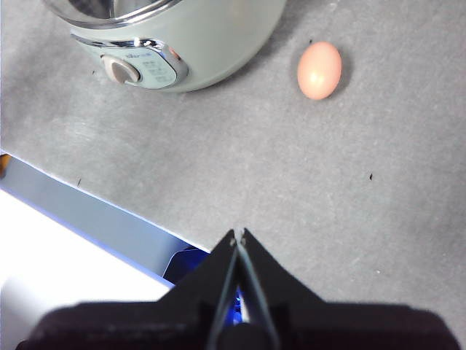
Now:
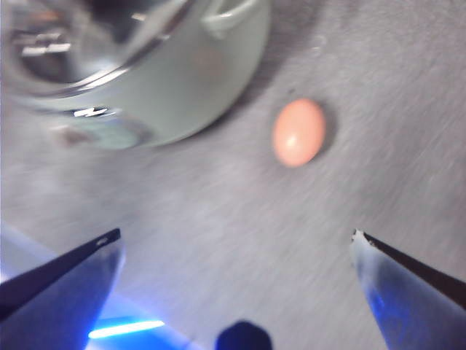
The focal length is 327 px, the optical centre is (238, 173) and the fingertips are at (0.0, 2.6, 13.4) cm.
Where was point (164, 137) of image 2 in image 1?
[198, 77]
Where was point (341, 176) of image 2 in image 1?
[357, 108]
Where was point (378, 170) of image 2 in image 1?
[390, 102]
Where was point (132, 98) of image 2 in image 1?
[175, 31]
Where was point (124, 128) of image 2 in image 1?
[164, 63]
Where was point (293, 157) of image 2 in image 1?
[314, 92]
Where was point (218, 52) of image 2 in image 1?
out of view
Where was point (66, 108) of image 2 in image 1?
[114, 40]
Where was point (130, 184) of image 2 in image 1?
[165, 128]
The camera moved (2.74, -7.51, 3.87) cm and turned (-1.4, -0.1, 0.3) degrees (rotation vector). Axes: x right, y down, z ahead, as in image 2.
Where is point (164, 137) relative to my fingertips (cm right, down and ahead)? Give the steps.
Same point in image 1: (198, 77)
Lens distortion: small
With the camera's turn undone = (198, 77) rotated by (1.4, 0.1, -0.3) degrees = (198, 68)
Shift in y = 68 - 137 = -69 px
Pixels from centre = 68 - 173 = -105 px
Depth = (focal length * move down - pixels from centre * move ahead) / shift = (327 * (-7.51) - (-105) * 3.87) / (-69) = (-2455.77 - (-406.35)) / (-69) = -2049.42 / (-69) = 29.7 cm
Right of the camera = (x - centre x) * depth / focal length = (164 - 238) * 29.7 / 327 = -6.7 cm
Down from the camera = (y - centre y) * depth / focal length = (137 - 173) * 29.7 / 327 = -3.3 cm
Offset = (right, down, depth) - fingertips = (-6.7, -3.3, 29.7) - (0.0, 2.6, 13.4) = (-6.7, -5.9, 16.3) cm
Between the fingers? no
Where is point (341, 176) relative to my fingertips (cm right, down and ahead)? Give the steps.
Same point in image 1: (357, 108)
Lens distortion: small
With the camera's turn undone = (357, 108) rotated by (1.4, 0.1, -0.3) degrees = (358, 99)
Shift in y = 99 - 176 = -77 px
Pixels from centre = 99 - 173 = -74 px
Depth = (focal length * move down - pixels from centre * move ahead) / shift = (327 * (-7.51) - (-74) * 3.87) / (-77) = (-2455.77 - (-286.38)) / (-77) = -2169.39 / (-77) = 28.2 cm
Right of the camera = (x - centre x) * depth / focal length = (341 - 238) * 28.2 / 327 = 8.9 cm
Down from the camera = (y - centre y) * depth / focal length = (176 - 173) * 28.2 / 327 = 0.3 cm
Offset = (right, down, depth) - fingertips = (8.9, 0.3, 28.2) - (0.0, 2.6, 13.4) = (8.9, -2.3, 14.8) cm
Between the fingers? no
